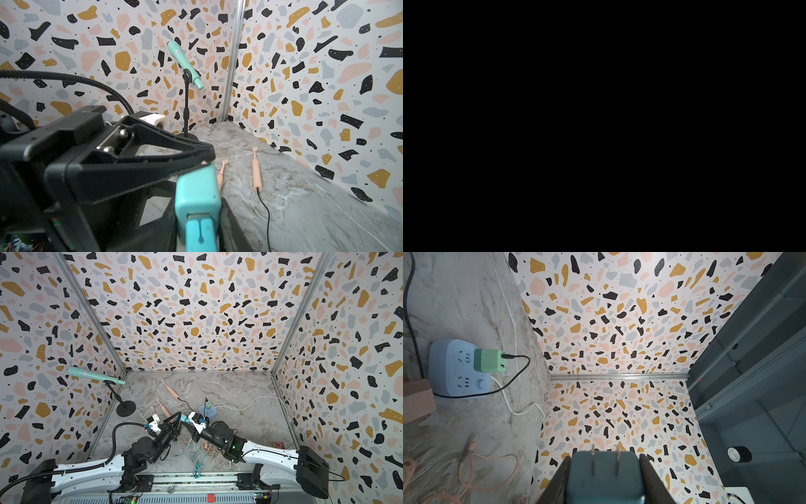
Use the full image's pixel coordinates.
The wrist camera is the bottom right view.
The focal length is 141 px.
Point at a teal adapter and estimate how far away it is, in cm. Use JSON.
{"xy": [604, 483], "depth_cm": 7.2}
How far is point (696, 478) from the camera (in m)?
0.740
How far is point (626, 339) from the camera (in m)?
0.753
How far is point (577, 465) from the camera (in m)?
0.080
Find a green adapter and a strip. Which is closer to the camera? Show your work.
Green adapter: at (489, 361), depth ≈ 27.0 cm
Strip: at (453, 367), depth ≈ 23.1 cm
Comparison: 23.1 < 27.0
Closer to the camera: strip
